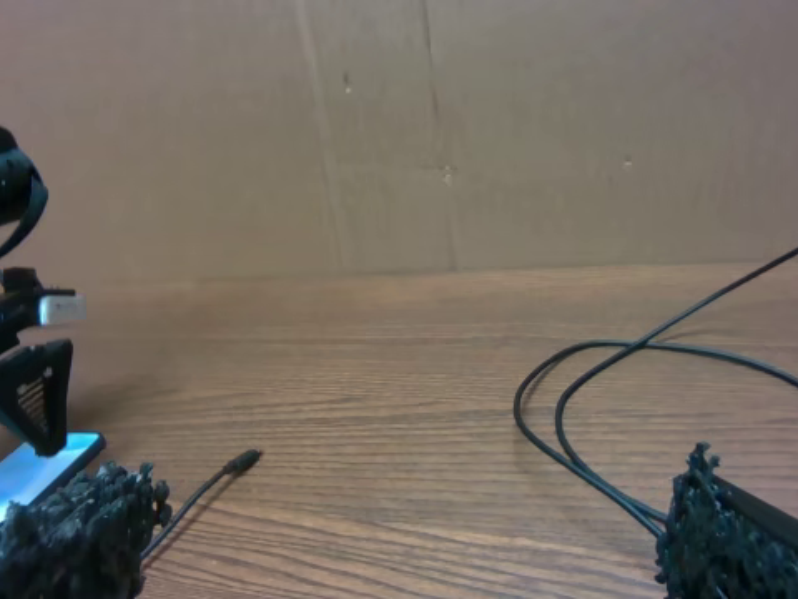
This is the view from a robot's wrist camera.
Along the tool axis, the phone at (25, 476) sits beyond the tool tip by 0.240 m.
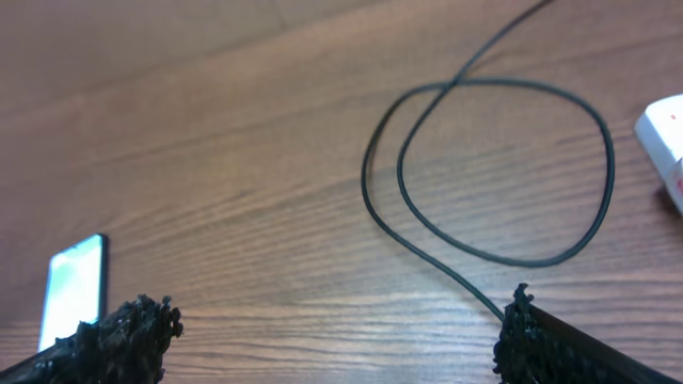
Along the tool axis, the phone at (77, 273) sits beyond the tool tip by 0.237 m.
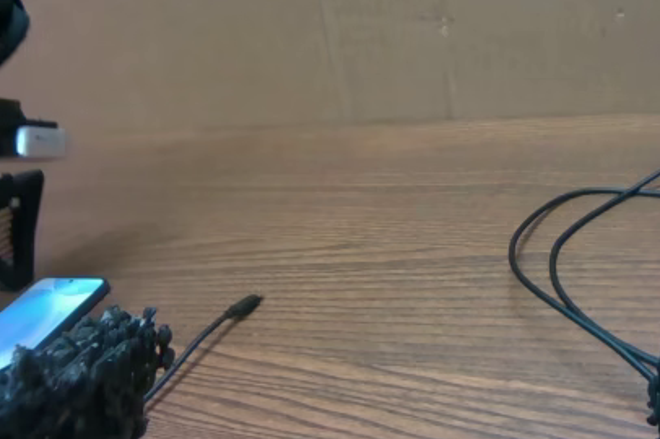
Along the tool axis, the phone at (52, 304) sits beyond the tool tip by 0.257 m.
